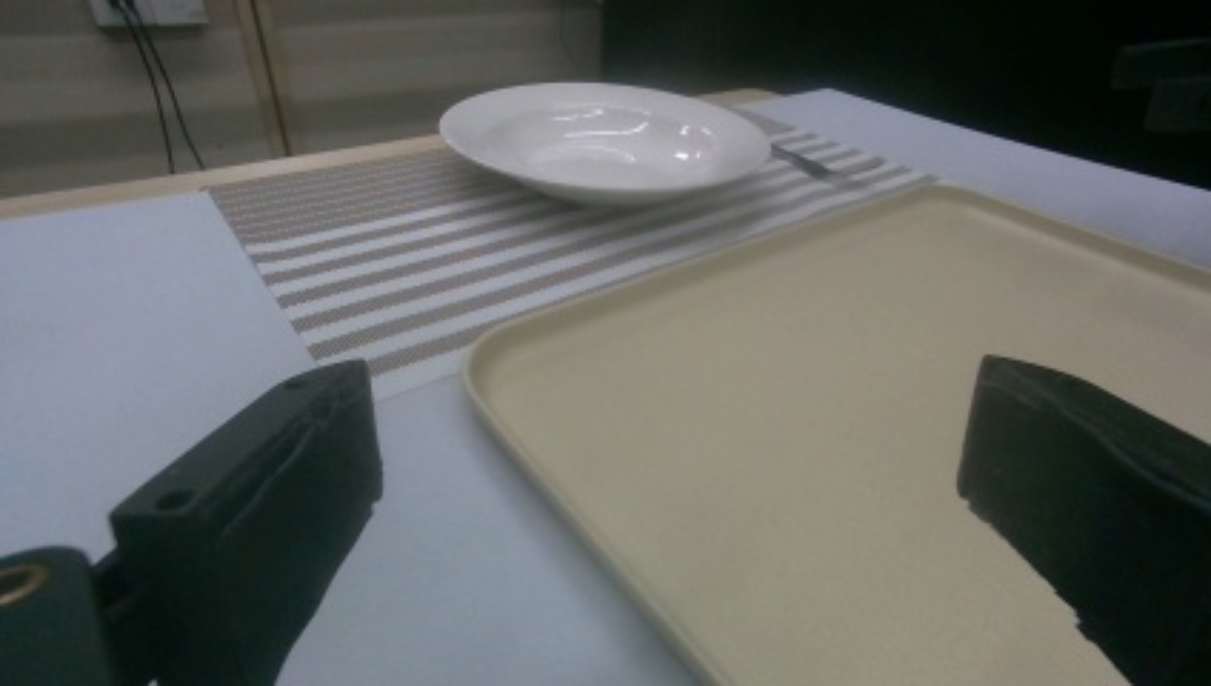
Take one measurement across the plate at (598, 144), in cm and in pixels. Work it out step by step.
Real size: about 19.9 cm
Edges: (449, 144), (766, 144)
Size in the image = 766 - 449 = 317 px
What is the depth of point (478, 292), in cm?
29.3
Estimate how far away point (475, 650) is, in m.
0.15
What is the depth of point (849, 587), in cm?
17.4
